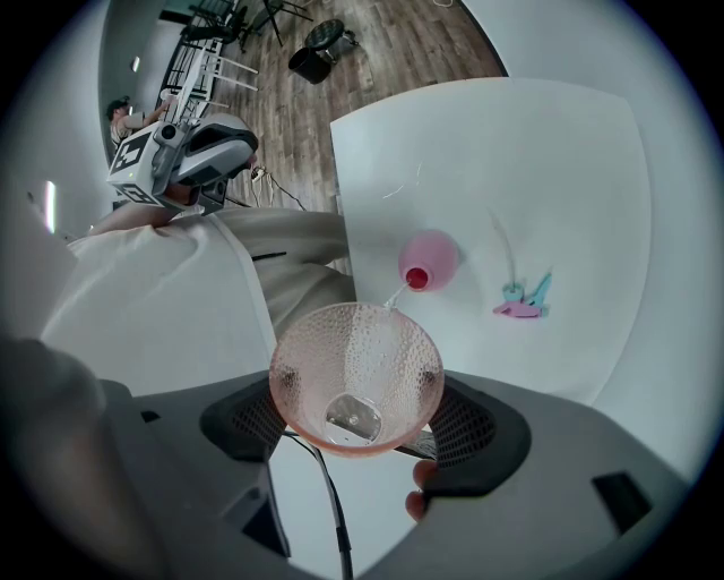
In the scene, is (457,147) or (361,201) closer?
(457,147)

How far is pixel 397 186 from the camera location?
0.271 meters

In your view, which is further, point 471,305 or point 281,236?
point 281,236

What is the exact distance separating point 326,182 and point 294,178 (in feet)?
1.201

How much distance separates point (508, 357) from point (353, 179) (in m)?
0.462

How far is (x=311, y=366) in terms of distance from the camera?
8.3 centimetres

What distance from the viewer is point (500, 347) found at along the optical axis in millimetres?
265

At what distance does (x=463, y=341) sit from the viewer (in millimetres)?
301

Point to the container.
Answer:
[430, 258]

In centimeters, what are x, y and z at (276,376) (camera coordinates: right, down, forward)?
(-3.5, 3.7, 6.4)

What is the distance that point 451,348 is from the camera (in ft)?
1.041

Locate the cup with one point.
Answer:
[356,369]

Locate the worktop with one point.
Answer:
(543, 146)

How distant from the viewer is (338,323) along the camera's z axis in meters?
0.085

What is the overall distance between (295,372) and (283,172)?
180.0 centimetres

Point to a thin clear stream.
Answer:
[395, 298]

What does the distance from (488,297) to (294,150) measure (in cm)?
172.4

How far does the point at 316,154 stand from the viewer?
1130mm

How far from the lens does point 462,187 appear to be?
0.224 m

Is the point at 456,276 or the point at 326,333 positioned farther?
the point at 456,276

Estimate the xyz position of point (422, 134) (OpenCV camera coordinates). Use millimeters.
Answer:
(105, -256, 219)
